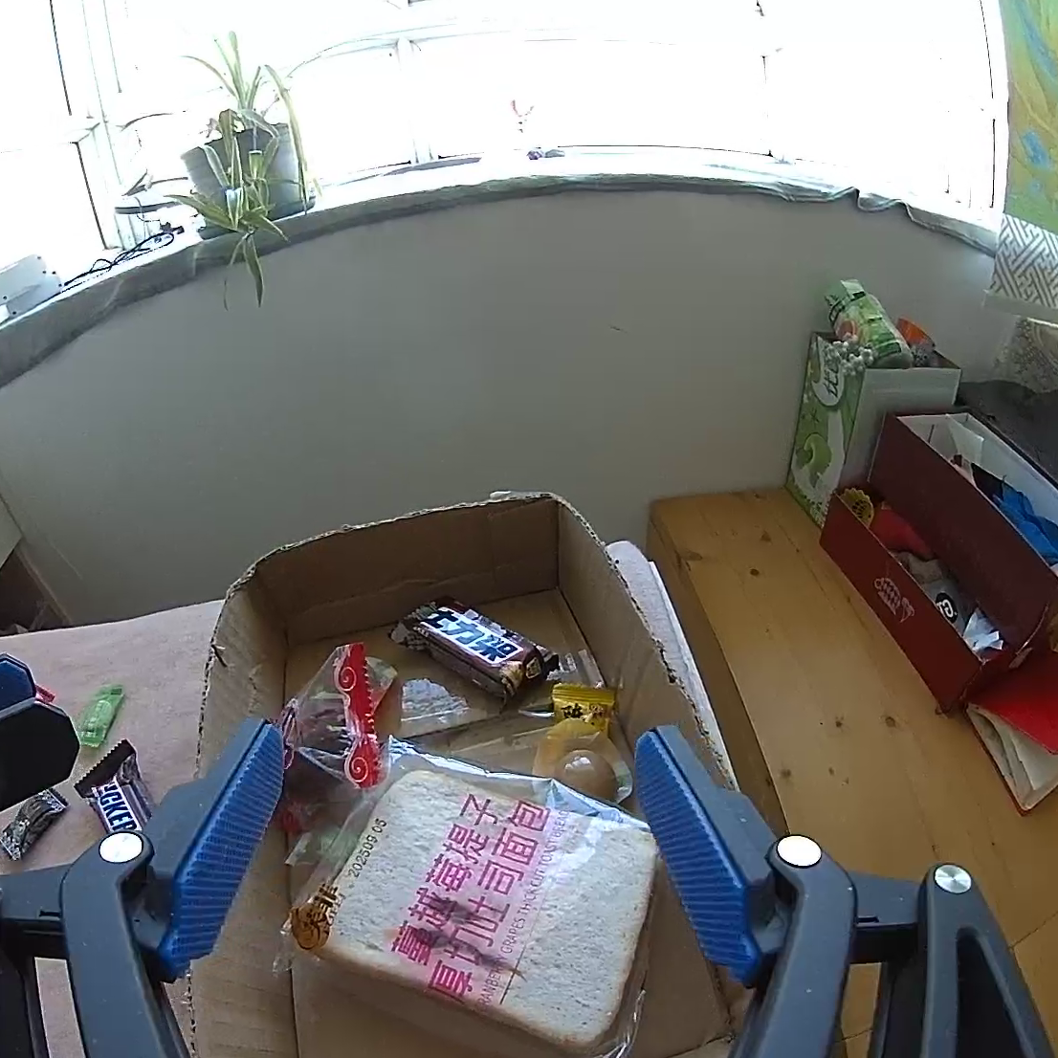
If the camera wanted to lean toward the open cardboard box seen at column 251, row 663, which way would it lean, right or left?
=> Left.
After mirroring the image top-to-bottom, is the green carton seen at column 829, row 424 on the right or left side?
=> Right.
